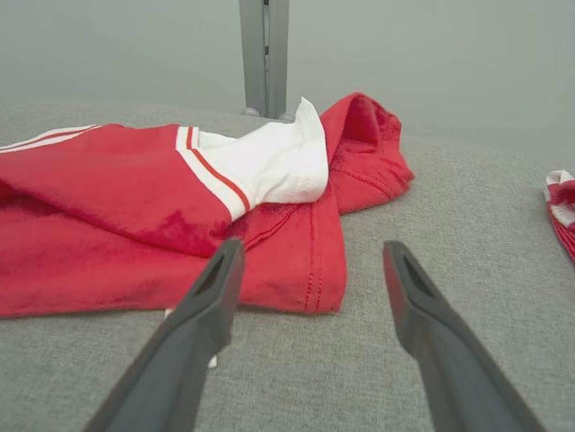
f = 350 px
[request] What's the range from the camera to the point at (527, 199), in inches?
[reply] 10.2 inches
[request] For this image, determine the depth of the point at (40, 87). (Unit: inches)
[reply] 28.1 inches
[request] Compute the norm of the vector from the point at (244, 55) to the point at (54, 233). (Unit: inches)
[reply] 20.0 inches
